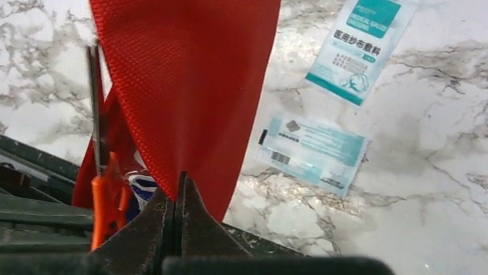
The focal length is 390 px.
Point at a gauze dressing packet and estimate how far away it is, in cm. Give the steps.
Position in the image: (373, 19)
Edge pixels: (333, 27), (389, 55)
Span in pixels = sqrt((389 - 333)**2 + (55 - 27)**2) = 63 px
Physical span ~ 5.6 cm
Distance from the camera = focal length * physical span / span in pixels = 390 * 5.6 / 63 = 34.7 cm
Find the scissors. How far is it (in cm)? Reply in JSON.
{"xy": [109, 222], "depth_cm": 14.2}
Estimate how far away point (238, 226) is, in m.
0.43
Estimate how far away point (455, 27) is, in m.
0.32
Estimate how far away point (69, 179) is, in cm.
59.3
